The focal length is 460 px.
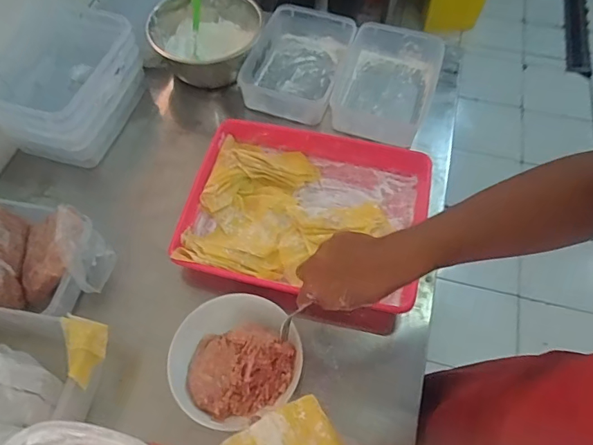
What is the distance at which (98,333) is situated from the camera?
22.39 inches

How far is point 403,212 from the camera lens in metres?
0.74

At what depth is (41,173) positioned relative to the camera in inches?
31.53

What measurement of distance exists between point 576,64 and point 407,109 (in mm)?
1692

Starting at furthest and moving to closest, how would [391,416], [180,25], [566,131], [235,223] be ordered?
1. [566,131]
2. [180,25]
3. [235,223]
4. [391,416]

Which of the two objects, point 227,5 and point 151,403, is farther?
point 227,5

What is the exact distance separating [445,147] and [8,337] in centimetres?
75.5

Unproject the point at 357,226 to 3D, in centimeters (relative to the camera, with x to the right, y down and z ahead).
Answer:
(9.5, 0.7, 71.7)

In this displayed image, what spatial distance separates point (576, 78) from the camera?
2055 mm

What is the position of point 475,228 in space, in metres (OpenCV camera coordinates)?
(0.170, 0.006, 0.435)

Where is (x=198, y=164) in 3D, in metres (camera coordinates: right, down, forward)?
(-0.171, -0.101, 0.803)

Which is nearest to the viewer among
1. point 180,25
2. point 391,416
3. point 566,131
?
point 391,416

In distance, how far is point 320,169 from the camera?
787mm

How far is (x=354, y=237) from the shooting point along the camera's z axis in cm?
48.7

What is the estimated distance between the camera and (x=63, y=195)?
760mm

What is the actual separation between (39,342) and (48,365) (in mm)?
34

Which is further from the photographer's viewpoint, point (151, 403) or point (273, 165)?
point (273, 165)

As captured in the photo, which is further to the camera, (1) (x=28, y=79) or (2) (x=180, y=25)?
(2) (x=180, y=25)

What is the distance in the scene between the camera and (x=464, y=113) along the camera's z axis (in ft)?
6.38

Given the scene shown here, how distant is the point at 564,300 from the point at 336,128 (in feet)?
3.78

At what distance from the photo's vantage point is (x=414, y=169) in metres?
0.76

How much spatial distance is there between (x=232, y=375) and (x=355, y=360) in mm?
173

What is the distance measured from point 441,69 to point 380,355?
0.58 metres
